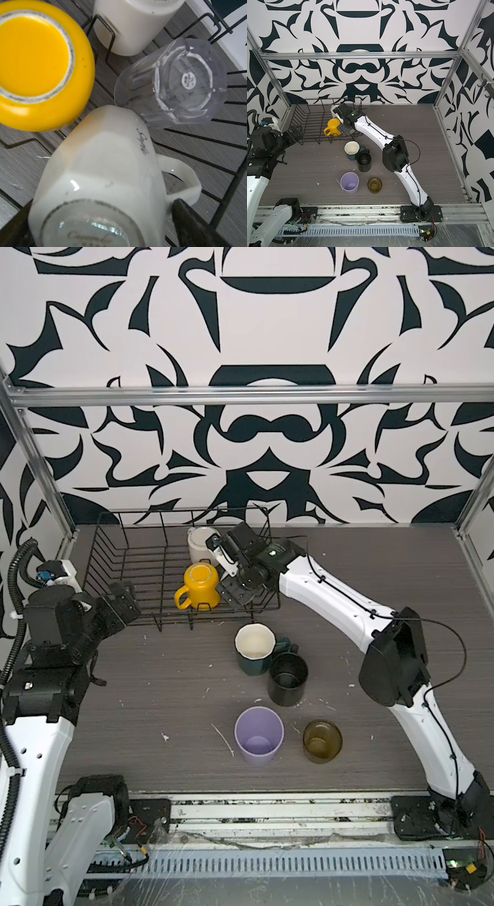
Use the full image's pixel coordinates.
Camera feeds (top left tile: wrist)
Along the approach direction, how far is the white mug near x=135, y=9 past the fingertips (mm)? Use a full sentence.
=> Depth-wise, along the approach, the white mug near x=135, y=9 lies in front of the fingers by 91 millimetres.
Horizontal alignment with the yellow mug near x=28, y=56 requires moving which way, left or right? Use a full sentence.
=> From the hand's current position, the yellow mug near x=28, y=56 is to the left.
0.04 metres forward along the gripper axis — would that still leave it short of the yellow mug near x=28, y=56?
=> no
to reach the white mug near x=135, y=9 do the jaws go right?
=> yes
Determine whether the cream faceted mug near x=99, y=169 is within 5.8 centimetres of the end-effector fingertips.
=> yes
